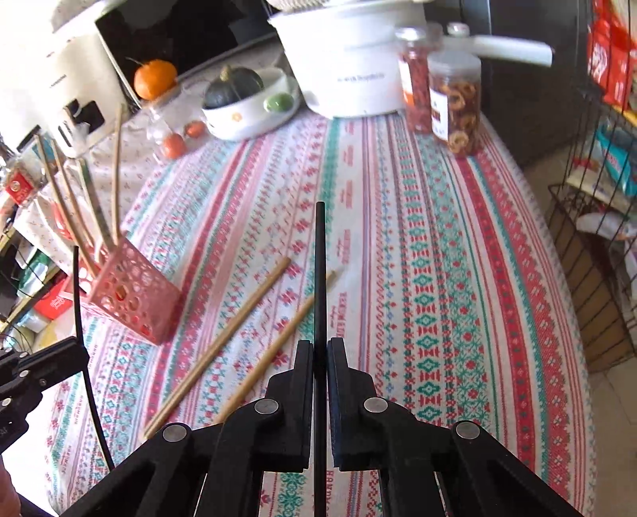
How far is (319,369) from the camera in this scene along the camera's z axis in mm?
113

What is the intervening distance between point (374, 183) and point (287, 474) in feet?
0.98

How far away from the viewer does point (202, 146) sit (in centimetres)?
48.8

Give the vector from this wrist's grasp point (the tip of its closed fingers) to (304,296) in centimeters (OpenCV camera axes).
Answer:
(-1.5, -1.0, 13.2)

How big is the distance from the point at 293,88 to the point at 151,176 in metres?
0.32

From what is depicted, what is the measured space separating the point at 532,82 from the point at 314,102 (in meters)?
0.53

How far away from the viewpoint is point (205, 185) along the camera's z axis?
0.40 m

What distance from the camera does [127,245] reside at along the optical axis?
0.23 meters

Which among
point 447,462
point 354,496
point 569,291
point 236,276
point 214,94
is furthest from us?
point 214,94

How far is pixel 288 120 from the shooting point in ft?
1.50

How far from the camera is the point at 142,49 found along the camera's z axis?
0.40m

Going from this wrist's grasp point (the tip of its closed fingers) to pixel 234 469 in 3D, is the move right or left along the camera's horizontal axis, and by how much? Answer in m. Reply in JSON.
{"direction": "left", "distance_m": 0.020}

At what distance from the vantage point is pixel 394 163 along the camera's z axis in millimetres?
332

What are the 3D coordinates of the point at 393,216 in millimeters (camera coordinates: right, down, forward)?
(74, -51, 287)

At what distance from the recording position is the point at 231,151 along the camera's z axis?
447 millimetres

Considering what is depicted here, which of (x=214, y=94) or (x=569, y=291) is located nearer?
(x=569, y=291)

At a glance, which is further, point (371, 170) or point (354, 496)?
point (371, 170)

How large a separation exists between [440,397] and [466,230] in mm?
156

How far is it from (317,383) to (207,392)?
166mm

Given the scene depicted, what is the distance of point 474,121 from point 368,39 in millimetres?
164

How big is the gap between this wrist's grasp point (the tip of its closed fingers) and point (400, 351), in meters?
0.10

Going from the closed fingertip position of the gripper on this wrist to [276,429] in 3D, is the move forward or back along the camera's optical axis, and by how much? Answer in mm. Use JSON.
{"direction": "back", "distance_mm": 59}

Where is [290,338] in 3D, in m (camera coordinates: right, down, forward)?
(-0.024, 0.059, 0.241)

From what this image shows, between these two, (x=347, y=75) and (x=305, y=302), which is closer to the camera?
(x=305, y=302)

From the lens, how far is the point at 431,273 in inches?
9.43

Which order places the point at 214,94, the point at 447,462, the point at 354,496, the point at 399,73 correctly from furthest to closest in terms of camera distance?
the point at 214,94 → the point at 399,73 → the point at 354,496 → the point at 447,462

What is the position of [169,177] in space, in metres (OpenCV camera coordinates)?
(-0.270, -0.161, 0.460)
